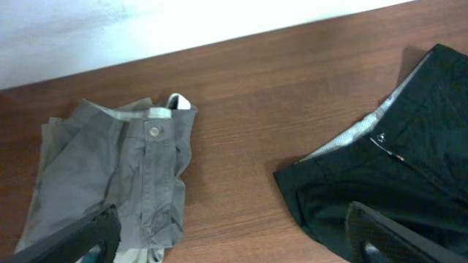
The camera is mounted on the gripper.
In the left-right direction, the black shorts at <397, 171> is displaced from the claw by 11 inches to the right.
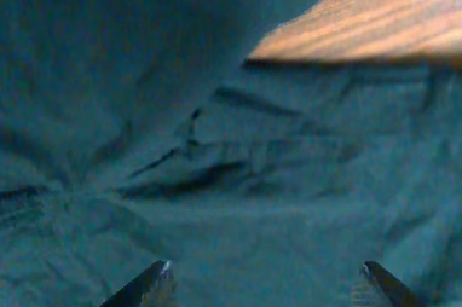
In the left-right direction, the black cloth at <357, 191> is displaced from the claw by 2 inches to the right.
